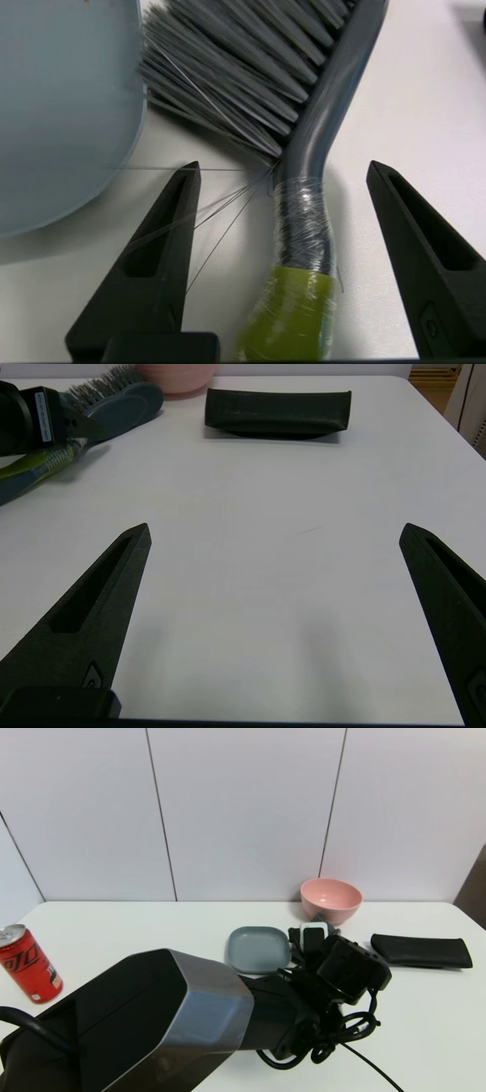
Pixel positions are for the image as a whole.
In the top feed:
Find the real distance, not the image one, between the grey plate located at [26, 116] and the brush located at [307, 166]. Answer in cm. 10.7
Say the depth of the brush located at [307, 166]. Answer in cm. 10.9
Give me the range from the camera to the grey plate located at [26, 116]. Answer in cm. 13.0
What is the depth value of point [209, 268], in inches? 4.9
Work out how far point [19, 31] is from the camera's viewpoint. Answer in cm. 14.2
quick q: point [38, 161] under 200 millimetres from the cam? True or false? true
